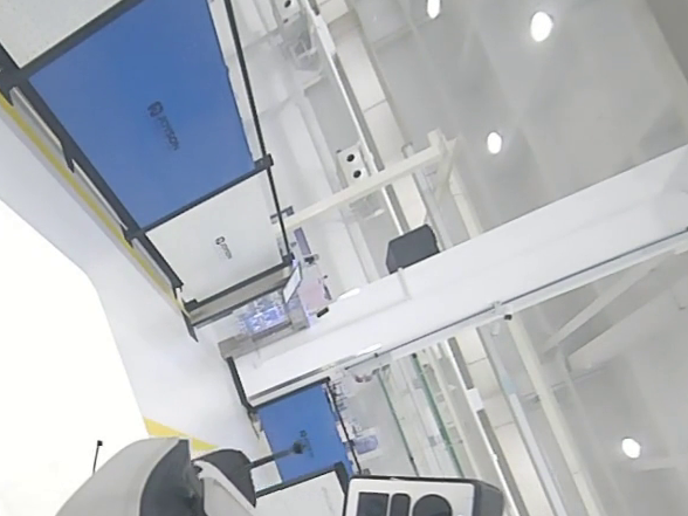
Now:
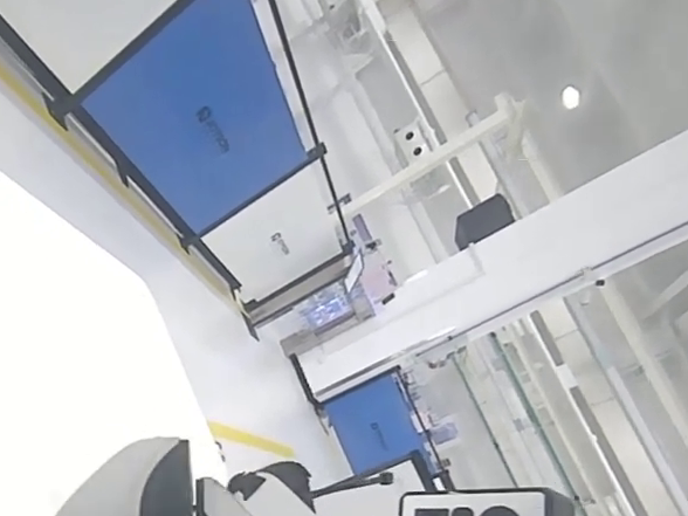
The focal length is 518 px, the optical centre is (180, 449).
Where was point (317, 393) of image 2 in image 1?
[251, 397]
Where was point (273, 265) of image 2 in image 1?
[215, 267]
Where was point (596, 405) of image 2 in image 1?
[498, 427]
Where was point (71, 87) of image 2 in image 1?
[20, 60]
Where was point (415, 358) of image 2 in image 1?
[344, 371]
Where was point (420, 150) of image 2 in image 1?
[359, 173]
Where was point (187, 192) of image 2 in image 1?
[134, 185]
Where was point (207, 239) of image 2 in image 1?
[152, 234]
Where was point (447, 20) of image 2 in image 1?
[391, 52]
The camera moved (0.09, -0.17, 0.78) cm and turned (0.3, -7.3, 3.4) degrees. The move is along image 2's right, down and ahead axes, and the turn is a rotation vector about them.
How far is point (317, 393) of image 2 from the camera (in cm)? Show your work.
Same point in image 1: (251, 397)
Lens distortion: small
Without the rotation = (251, 397) rotated by (-0.3, 7.3, -3.4) degrees = (316, 392)
Disparity in x = 316 - 317 = -1 px, too small to triangulate
Depth by eye ≈ 334.0 cm
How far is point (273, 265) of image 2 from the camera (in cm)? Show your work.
Same point in image 1: (215, 267)
Lens distortion: small
Without the rotation = (215, 267) rotated by (-0.3, 7.3, -3.4) degrees = (271, 263)
Disparity in x = 271 - 273 = -2 px, too small to triangulate
Depth by eye ≈ 265.9 cm
